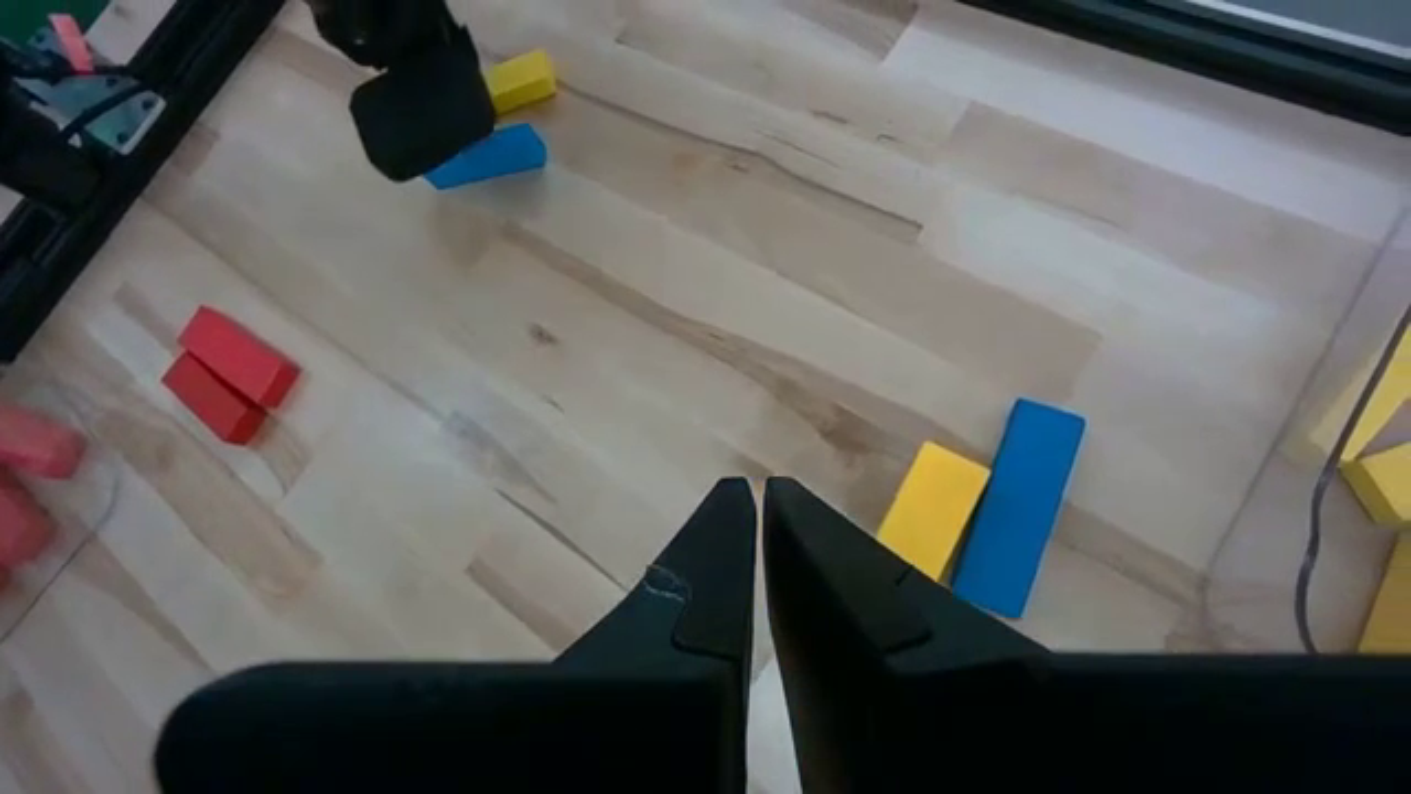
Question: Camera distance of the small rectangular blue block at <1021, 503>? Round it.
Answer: Looks like 30 centimeters.

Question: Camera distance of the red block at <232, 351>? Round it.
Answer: Looks like 44 centimeters.

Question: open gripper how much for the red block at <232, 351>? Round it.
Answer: Approximately 3 centimeters.

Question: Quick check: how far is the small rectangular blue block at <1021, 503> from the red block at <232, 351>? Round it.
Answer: My estimate is 46 centimeters.

